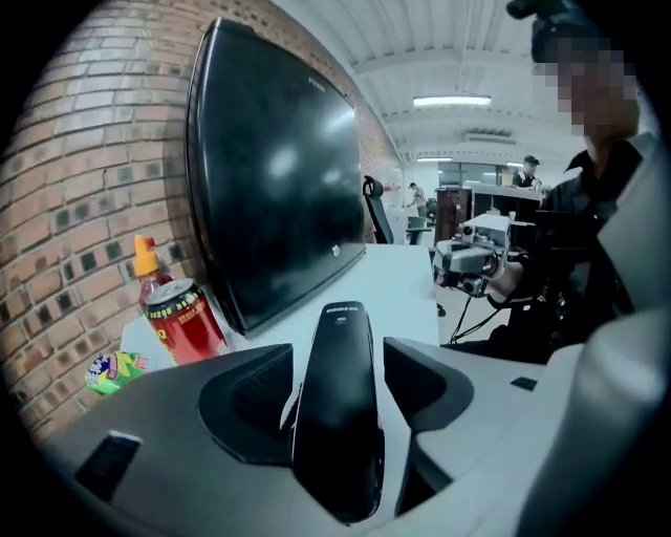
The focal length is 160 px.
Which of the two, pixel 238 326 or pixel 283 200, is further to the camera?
pixel 283 200

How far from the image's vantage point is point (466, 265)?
0.194 meters

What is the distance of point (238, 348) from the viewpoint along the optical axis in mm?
193

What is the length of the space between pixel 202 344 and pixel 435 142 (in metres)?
5.404

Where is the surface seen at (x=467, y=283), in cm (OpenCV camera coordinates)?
(21.9, 2.9, 22.5)

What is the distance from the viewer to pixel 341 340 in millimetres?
104

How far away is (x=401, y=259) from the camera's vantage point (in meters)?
0.442

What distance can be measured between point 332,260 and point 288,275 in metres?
0.117

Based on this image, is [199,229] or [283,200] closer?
[199,229]

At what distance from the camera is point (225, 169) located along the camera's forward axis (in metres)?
0.135

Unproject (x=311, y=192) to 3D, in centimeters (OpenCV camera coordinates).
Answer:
(-4.4, -12.5, 25.0)

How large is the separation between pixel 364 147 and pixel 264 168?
6.552ft

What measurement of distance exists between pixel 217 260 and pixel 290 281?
111 millimetres

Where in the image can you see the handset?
(341, 420)

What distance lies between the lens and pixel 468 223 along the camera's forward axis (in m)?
0.251

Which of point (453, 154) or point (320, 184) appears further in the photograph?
point (453, 154)

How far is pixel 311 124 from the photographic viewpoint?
8.71 inches

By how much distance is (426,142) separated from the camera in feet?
10.853
